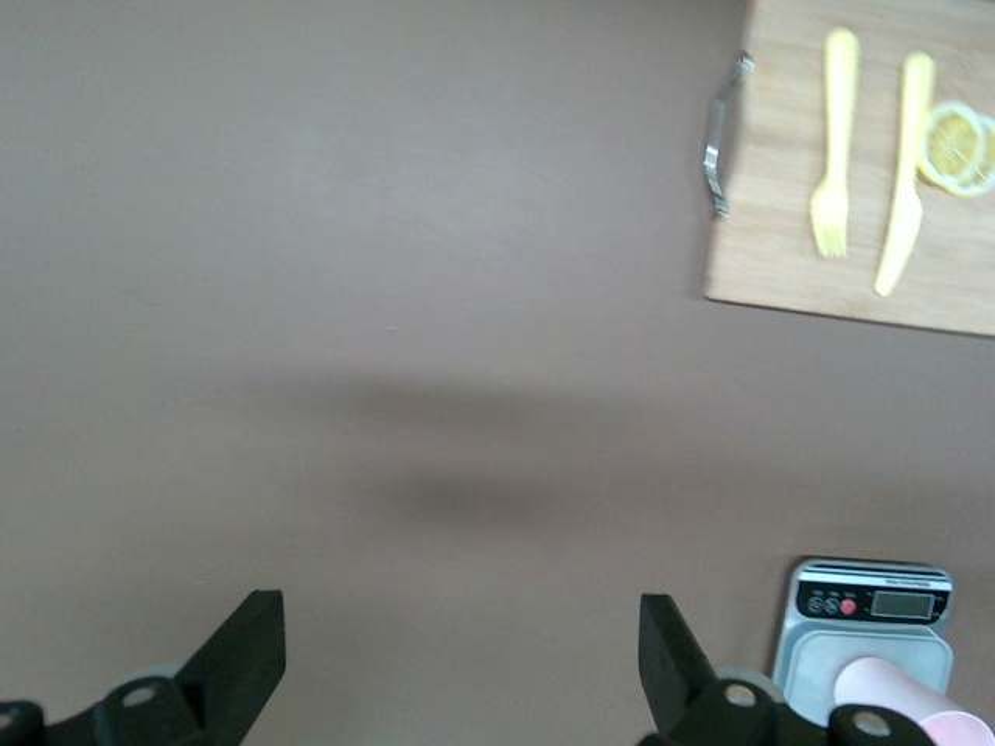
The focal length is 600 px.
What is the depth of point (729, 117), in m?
0.448
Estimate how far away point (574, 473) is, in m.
0.480
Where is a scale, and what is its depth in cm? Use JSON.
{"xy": [851, 610], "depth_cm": 49.9}
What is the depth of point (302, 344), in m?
0.446
